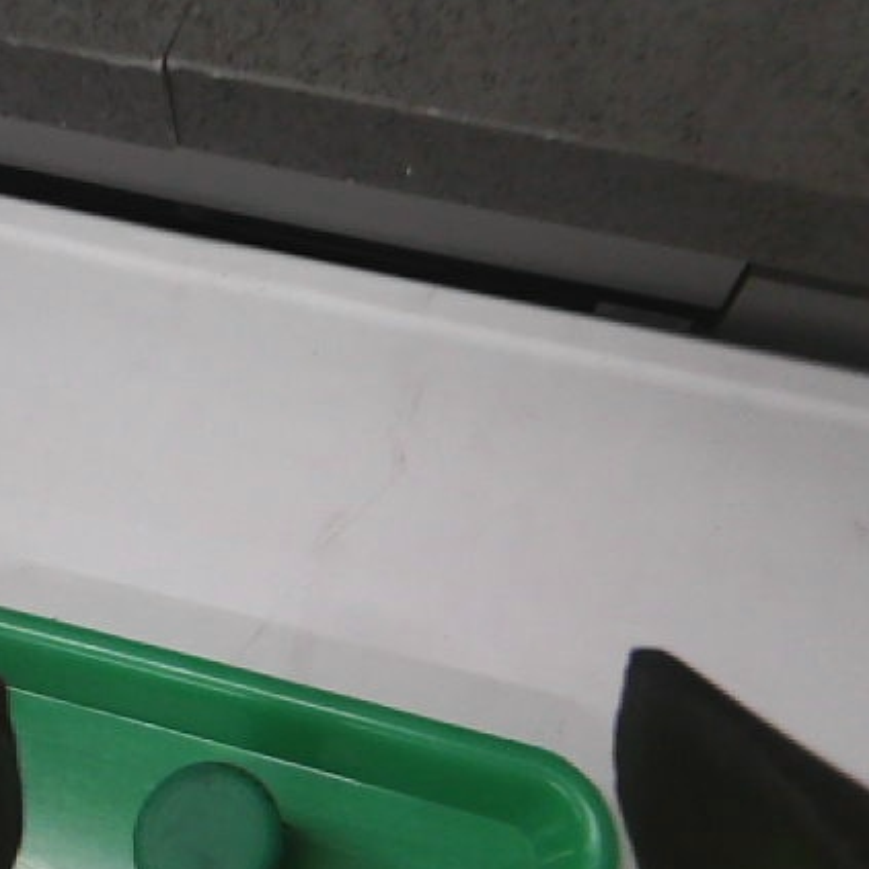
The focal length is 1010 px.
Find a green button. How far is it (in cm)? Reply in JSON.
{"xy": [210, 835], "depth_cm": 26.1}
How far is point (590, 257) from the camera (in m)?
0.415
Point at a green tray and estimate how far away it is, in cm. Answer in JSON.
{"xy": [450, 855], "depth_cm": 33.0}
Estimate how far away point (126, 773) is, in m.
0.343
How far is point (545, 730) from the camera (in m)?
0.348
